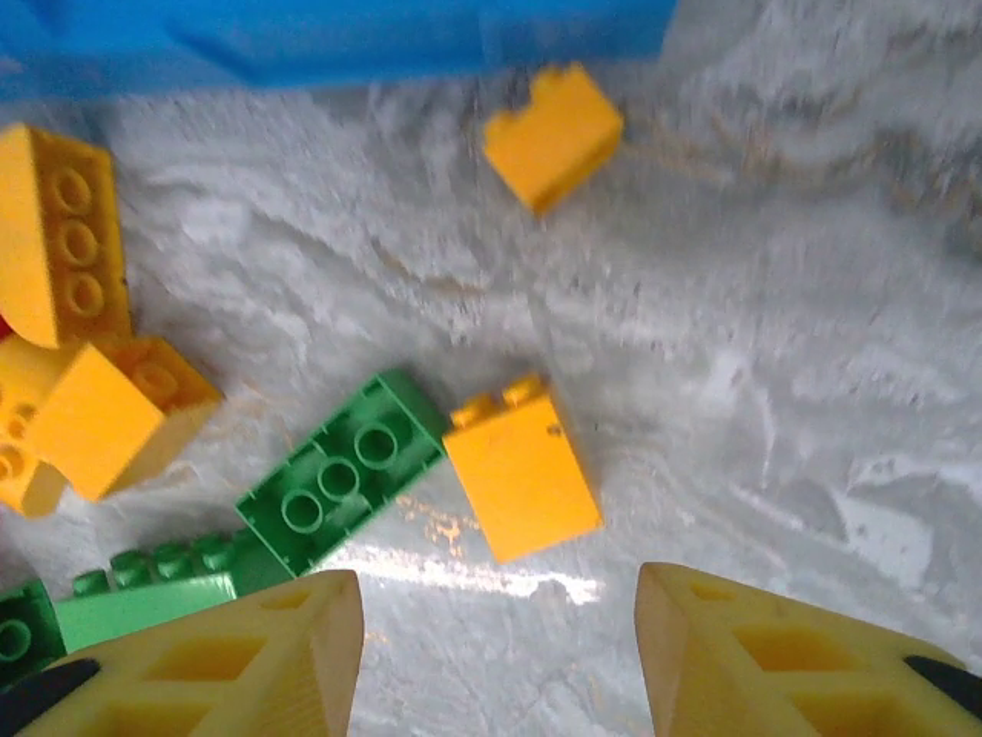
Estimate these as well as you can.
Input: With pixel x growing to the right, is the x of the orange brick near x=522, y=469 minus the x of the green brick near x=341, y=469 positive or negative?
Output: Positive.
Input: Facing the camera, which way do I nudge the orange brick near x=522, y=469 so it gets nearer the green brick near x=341, y=469, my left or right?
Output: Right.
